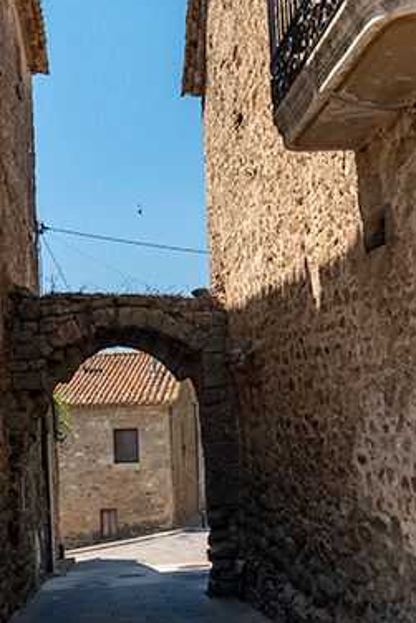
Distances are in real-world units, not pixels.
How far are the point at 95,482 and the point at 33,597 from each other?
16269 mm

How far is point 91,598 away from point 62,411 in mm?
7902

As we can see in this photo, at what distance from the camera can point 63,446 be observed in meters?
26.0

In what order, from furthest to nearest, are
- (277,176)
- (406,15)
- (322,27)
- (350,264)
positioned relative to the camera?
(277,176)
(350,264)
(322,27)
(406,15)

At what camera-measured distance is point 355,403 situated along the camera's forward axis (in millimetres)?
5554

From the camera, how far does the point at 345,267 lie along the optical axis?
570cm

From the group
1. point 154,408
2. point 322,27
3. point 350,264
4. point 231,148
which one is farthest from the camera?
point 154,408

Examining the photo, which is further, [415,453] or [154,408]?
[154,408]

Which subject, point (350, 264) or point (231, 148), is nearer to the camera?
point (350, 264)

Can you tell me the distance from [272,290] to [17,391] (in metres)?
3.56

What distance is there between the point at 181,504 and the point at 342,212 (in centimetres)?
2286

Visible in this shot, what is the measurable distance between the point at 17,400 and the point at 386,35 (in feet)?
22.5

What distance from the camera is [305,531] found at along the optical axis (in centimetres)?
679

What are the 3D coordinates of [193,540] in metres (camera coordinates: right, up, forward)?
(-0.41, -6.22, 21.25)

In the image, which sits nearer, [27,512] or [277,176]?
[277,176]

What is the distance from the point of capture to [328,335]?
6111 millimetres

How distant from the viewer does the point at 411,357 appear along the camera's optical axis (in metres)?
4.62

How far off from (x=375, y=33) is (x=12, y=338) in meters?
6.84

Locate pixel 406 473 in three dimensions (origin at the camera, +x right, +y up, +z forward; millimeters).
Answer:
(1149, -944, 4677)

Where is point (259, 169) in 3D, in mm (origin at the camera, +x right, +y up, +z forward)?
(508, 1419, 8252)

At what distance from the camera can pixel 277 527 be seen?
7.77 m

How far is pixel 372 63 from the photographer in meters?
4.11

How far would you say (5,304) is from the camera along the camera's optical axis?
31.2 feet
